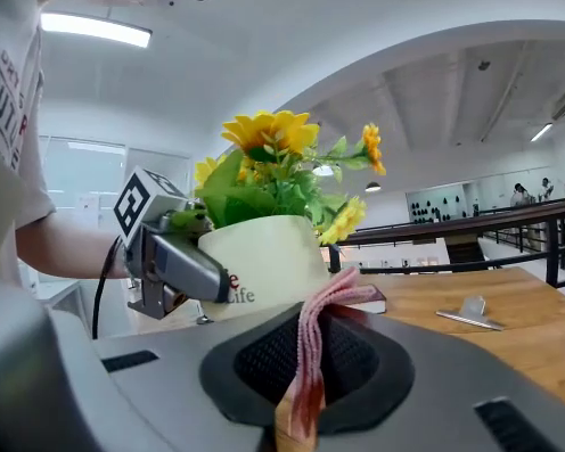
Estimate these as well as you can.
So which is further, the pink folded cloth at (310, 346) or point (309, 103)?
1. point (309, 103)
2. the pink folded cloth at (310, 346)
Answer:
1
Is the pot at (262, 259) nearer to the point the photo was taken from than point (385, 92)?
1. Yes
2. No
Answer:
1
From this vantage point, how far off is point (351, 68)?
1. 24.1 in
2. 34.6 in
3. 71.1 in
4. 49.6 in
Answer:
2
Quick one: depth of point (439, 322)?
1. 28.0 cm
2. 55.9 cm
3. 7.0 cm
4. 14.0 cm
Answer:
1
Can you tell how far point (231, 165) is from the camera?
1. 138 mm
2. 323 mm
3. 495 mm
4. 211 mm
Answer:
1
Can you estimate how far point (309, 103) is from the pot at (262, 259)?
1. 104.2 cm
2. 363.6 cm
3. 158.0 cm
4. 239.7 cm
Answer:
3
